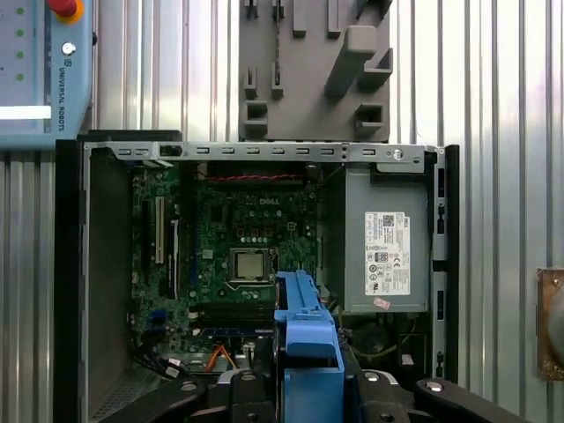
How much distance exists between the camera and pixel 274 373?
129 millimetres

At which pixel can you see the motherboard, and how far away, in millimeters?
(238, 220), 461 millimeters

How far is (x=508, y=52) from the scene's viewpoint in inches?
19.35

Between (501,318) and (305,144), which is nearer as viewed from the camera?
(305,144)

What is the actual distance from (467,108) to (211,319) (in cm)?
45.5

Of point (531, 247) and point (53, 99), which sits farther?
point (531, 247)

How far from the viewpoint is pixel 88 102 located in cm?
43.9

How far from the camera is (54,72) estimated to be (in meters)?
0.43

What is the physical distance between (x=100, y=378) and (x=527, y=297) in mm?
553

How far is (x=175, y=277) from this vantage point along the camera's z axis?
388 millimetres

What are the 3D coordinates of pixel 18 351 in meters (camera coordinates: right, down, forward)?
(-0.356, 0.183, 0.469)

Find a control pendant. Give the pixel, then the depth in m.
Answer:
(40,71), 0.437 m

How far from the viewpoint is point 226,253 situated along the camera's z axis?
0.46 meters

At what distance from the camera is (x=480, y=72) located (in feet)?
1.61

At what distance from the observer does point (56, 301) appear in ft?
0.98

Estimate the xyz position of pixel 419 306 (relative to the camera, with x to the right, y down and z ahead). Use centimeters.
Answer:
(13.0, 8.4, 32.5)

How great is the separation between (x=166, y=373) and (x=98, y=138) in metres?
0.26

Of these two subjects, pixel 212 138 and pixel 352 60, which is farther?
pixel 212 138

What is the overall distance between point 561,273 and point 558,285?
18mm
